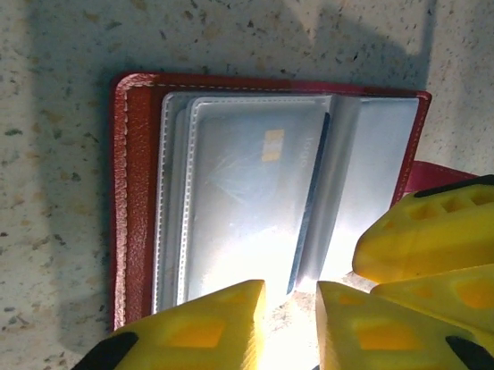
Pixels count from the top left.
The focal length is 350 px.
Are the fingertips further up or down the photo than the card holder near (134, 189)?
down
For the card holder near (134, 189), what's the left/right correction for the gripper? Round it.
left 4 cm
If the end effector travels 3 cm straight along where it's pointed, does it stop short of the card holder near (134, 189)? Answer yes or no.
no
